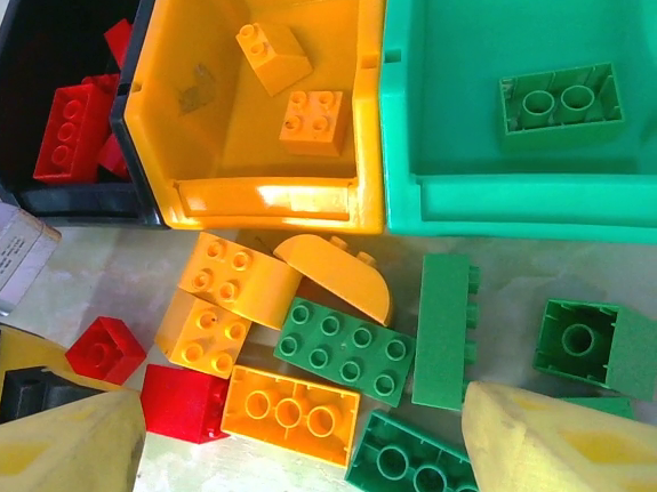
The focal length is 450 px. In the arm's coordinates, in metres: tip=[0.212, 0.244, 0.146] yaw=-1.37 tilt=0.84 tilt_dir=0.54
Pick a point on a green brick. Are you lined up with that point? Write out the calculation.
Green brick: pixel (358, 354)
Going straight down, the gripper lands at: (394, 398)
Gap right in the picture ≈ -0.014 m
Gap up in the picture ≈ 0.019 m
Picture right, in the arm's axes = (cos(yaw), sin(yaw)) = (cos(-1.37), sin(-1.37)) = (0.199, -0.980)
Picture up, in the arm's axes = (-sin(yaw), cos(yaw)) = (0.980, 0.199)
Move = gap right × picture right + gap up × picture up = -0.014 × (0.199, -0.980) + 0.019 × (0.980, 0.199) = (0.016, 0.018) m
Target = tip + move = (0.212, 0.244) + (0.016, 0.018) = (0.228, 0.262) m
Distance to move = √(0.016² + 0.018²) = 0.024 m
Lined up (within 0.02 m)? 0.024 ≥ 0.02, so no
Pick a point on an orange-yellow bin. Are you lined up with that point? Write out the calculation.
Orange-yellow bin: pixel (203, 120)
Going straight down, the gripper lands at: (394, 398)
Gap right in the picture ≈ -0.093 m
Gap up in the picture ≈ 0.154 m
Picture right, in the arm's axes = (cos(yaw), sin(yaw)) = (cos(-1.37), sin(-1.37)) = (0.199, -0.980)
Picture up, in the arm's axes = (-sin(yaw), cos(yaw)) = (0.980, 0.199)
Move = gap right × picture right + gap up × picture up = -0.093 × (0.199, -0.980) + 0.154 × (0.980, 0.199) = (0.132, 0.122) m
Target = tip + move = (0.212, 0.244) + (0.132, 0.122) = (0.344, 0.366) m
Distance to move = √(0.132² + 0.122²) = 0.180 m
Lined up (within 0.02 m)? 0.180 ≥ 0.02, so no
